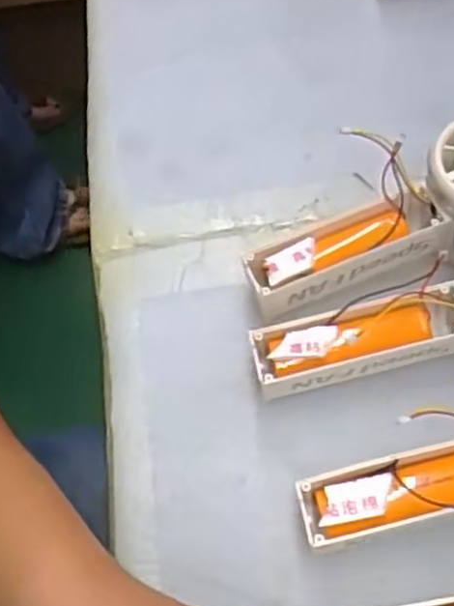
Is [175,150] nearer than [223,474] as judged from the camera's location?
No

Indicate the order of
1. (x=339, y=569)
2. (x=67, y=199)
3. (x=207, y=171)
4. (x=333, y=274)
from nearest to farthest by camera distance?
(x=339, y=569)
(x=333, y=274)
(x=207, y=171)
(x=67, y=199)

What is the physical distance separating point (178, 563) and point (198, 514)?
0.021 m

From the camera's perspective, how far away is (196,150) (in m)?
0.403

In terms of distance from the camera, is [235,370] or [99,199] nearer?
[235,370]

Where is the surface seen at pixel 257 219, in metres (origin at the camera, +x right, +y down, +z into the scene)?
(0.016, -0.044, 0.386)

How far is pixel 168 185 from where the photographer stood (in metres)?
0.396

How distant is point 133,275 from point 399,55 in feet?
0.747

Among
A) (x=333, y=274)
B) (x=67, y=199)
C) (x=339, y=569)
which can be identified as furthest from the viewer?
(x=67, y=199)

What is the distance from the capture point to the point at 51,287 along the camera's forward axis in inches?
48.15

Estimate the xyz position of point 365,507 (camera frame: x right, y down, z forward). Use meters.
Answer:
(0.054, 0.080, 0.286)

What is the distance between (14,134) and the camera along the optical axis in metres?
1.055

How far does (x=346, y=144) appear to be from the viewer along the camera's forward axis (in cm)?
41.1

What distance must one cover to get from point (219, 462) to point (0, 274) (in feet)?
3.168

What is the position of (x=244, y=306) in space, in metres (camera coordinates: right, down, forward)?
(0.009, 0.002, 0.361)

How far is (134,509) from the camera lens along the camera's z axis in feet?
1.043

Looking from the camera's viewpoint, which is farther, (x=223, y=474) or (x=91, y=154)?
(x=91, y=154)

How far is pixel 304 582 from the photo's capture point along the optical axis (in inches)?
11.97

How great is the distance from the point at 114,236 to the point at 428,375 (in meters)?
0.174

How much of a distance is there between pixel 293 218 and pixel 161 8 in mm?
182

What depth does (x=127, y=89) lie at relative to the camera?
1.418ft

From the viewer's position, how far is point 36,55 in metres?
1.289
